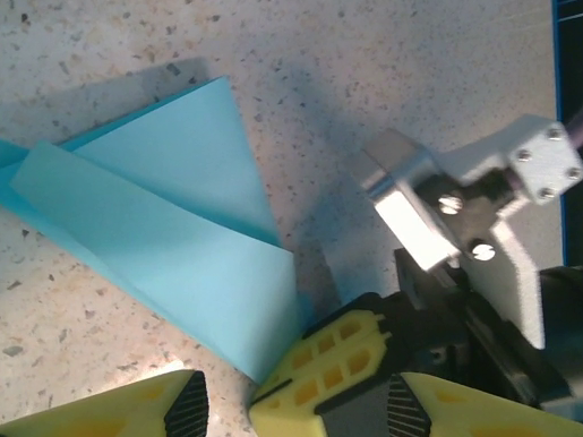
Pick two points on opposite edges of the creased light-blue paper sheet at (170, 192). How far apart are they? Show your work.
Physical size ≈ 7.6 cm
Opposite edges: (110, 280), (233, 101)
Size in pixels = √((233 - 110)² + (280 - 101)²) = 217 px
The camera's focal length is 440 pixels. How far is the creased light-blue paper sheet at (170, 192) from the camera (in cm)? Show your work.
Distance from the camera = focal length · physical size / size in pixels = 440 · 7.6 / 217 = 15.4 cm
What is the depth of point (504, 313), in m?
0.154
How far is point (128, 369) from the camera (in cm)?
14.2
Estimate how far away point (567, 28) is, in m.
0.512
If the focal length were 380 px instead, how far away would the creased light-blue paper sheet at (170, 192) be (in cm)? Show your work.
Distance from the camera = focal length · physical size / size in pixels = 380 · 7.6 / 217 = 13.3 cm
